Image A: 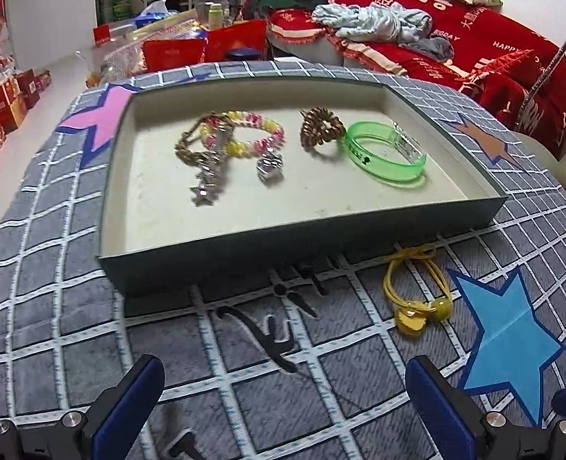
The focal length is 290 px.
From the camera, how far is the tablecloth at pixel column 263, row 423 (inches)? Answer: 4.1 inches
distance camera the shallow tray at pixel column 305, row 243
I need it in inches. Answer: 5.9 inches
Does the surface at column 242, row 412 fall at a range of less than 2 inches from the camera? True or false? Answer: false
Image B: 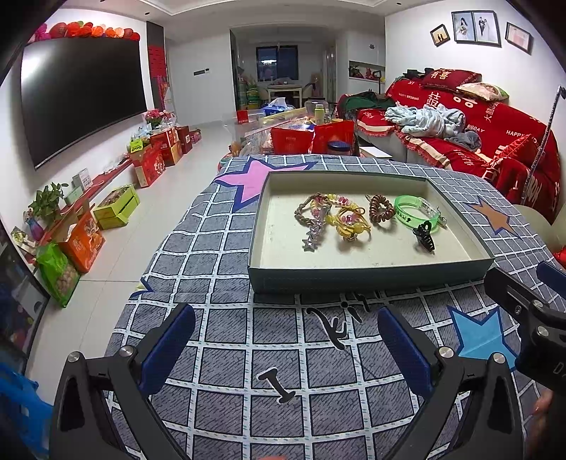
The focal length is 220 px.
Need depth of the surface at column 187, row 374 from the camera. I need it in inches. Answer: 5.6 inches
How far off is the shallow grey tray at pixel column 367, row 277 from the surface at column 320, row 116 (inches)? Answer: 44.6 inches
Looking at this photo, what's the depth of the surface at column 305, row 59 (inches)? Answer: 163.9 inches
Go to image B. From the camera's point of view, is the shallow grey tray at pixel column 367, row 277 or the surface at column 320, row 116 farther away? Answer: the surface at column 320, row 116
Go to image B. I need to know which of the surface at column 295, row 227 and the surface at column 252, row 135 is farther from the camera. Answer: the surface at column 252, row 135
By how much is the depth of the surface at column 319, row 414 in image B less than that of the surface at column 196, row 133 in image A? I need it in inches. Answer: 4.9 inches
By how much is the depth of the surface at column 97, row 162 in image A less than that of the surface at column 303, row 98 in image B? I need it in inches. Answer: 182.8 inches
